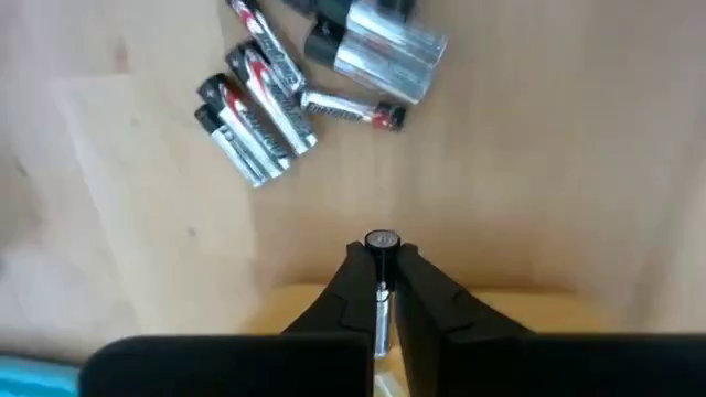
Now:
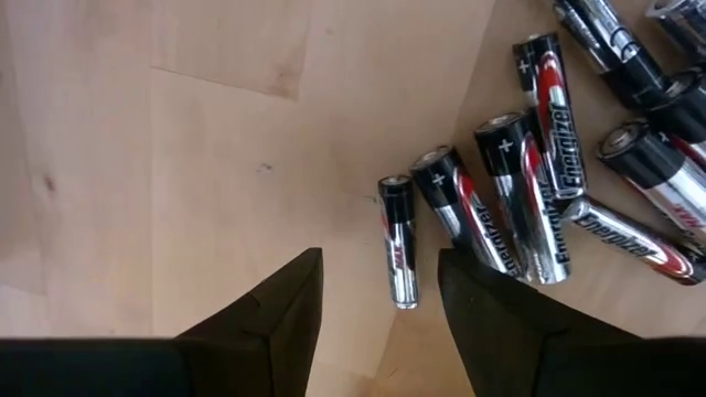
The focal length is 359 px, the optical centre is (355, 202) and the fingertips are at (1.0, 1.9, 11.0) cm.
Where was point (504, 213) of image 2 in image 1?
[265, 110]
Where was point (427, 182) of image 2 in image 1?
[207, 101]
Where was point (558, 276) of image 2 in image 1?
[305, 145]
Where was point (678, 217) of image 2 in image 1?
[362, 81]
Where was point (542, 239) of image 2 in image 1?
[284, 123]
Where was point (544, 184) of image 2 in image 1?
[279, 85]
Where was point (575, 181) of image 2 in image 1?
[290, 80]
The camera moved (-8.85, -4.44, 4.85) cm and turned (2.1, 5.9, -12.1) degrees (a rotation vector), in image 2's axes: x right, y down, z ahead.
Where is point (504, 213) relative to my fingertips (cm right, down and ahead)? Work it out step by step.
Same point in image 1: (265, 110)
Lens distortion: small
Without the rotation = (265, 110) rotated by (-2.1, -5.9, 12.1) degrees = (247, 100)
Parallax in x = 247 - 504 = -257 px
Pixels from centre = 247 - 355 = -108 px
Depth = (focal length * move right - pixels from centre * move ahead) / parallax = (359 * (-8.85) - (-108) * 4.85) / (-257) = (-3177.15 - (-523.8)) / (-257) = -2653.35 / (-257) = 10.3 cm
Right of the camera = (x - centre x) * depth / focal length = (504 - 355) * 10.3 / 359 = 4.3 cm
Down from the camera = (y - centre y) * depth / focal length = (213 - 202) * 10.3 / 359 = 0.3 cm
From the fingertips = (right, down, depth) - fingertips = (4.3, 0.3, 10.3) - (1.0, 1.9, 11.0) = (3.3, -1.6, -0.7) cm
Between the fingers? maybe
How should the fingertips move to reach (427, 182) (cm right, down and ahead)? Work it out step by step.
Same point in image 1: (207, 101)
Lens distortion: small
Without the rotation = (207, 101) rotated by (-2.1, -5.9, 12.1) degrees = (188, 77)
Parallax in x = 188 - 427 = -239 px
Pixels from centre = 188 - 355 = -167 px
Depth = (focal length * move right - pixels from centre * move ahead) / parallax = (359 * (-8.85) - (-167) * 4.85) / (-239) = (-3177.15 - (-809.95)) / (-239) = -2367.2 / (-239) = 9.9 cm
Right of the camera = (x - centre x) * depth / focal length = (427 - 355) * 9.9 / 359 = 2.0 cm
Down from the camera = (y - centre y) * depth / focal length = (182 - 202) * 9.9 / 359 = -0.6 cm
From the fingertips = (right, down, depth) - fingertips = (2.0, -0.6, 9.9) - (1.0, 1.9, 11.0) = (1.0, -2.5, -1.1) cm
Between the fingers? no
